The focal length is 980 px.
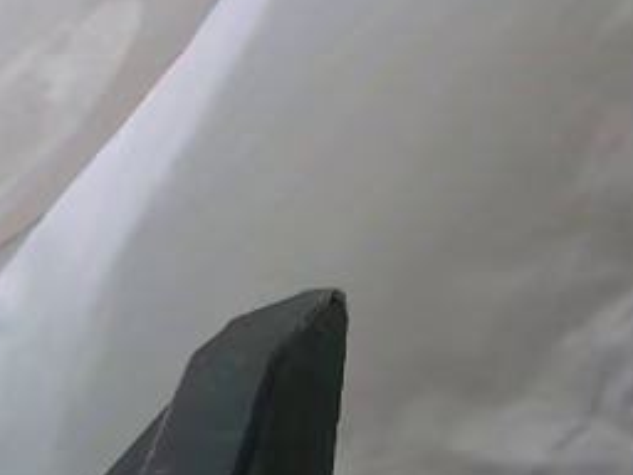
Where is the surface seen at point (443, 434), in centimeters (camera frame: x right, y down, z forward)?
(1.4, 2.2, 10.8)

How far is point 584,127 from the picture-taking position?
12.4 centimetres

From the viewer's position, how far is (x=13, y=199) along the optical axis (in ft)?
1.003

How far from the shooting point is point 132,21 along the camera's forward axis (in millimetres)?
333

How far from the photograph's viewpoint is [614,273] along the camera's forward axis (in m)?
0.110

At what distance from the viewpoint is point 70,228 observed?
194 mm

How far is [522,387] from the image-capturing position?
10.7cm

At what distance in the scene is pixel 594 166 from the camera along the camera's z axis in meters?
0.120

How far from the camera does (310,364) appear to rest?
3.41 inches

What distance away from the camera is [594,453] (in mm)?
97

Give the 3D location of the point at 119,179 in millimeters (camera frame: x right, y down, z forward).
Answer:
(-36, -11, 192)
